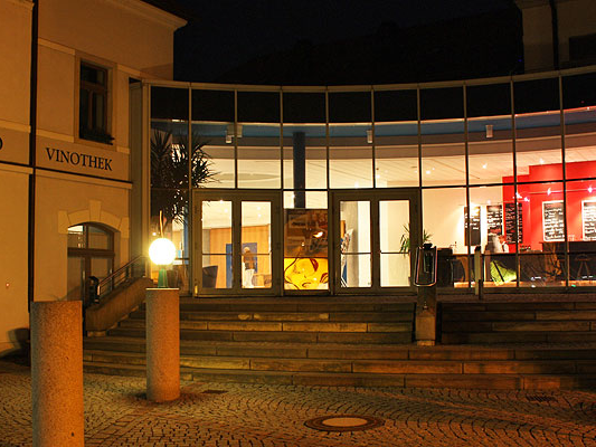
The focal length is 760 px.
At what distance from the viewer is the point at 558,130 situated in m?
18.0

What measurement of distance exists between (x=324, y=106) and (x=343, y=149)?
117cm

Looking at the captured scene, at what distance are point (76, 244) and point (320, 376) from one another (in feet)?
24.4

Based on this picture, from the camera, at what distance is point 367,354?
37.4ft

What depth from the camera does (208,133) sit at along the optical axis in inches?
730

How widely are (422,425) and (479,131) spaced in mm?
11865

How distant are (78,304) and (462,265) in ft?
41.8

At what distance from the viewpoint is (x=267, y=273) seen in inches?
720

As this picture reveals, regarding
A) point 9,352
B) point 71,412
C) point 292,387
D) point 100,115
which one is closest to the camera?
point 71,412

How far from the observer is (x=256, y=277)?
59.8 ft

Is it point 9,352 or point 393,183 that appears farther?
point 393,183

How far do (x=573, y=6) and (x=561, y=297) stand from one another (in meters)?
8.68

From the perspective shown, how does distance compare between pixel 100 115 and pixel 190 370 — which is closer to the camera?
pixel 190 370

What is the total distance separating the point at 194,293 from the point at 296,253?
2.65 meters

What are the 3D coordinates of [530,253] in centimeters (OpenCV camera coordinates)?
(545, 69, 1786)

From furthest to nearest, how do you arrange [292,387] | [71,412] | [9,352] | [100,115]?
[100,115]
[9,352]
[292,387]
[71,412]

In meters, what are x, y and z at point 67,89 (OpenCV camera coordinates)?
(-4.81, -2.79, 15.81)

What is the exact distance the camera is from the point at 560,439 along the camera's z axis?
7.27 metres

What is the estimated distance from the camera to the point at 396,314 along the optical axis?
43.6ft

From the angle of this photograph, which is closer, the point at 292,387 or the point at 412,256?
the point at 292,387

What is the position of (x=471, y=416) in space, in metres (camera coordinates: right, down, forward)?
(1.93, 2.15, 8.48)

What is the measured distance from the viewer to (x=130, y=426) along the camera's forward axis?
8.06 meters

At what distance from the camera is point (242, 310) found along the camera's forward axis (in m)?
13.9
